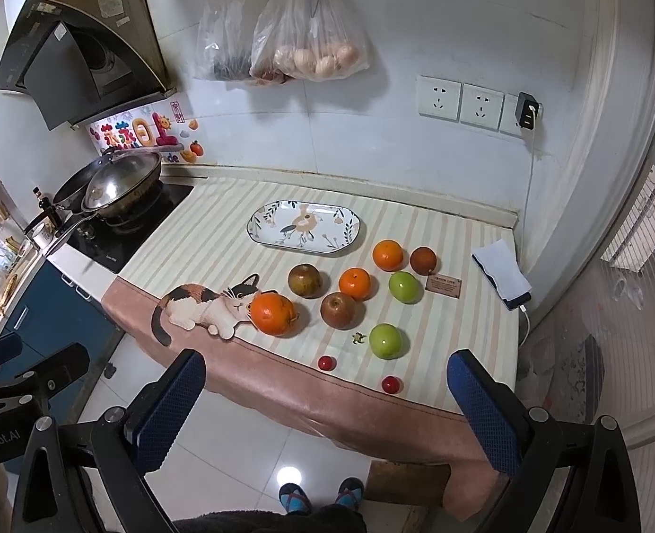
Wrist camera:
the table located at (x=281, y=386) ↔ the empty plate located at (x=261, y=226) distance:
39 cm
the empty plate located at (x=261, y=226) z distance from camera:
70 cm
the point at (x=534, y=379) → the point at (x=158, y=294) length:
104 cm
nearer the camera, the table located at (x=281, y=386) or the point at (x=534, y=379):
The table located at (x=281, y=386)
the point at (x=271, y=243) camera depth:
65 cm
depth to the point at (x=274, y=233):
68 cm
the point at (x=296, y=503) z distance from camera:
81 cm
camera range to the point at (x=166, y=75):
63 cm
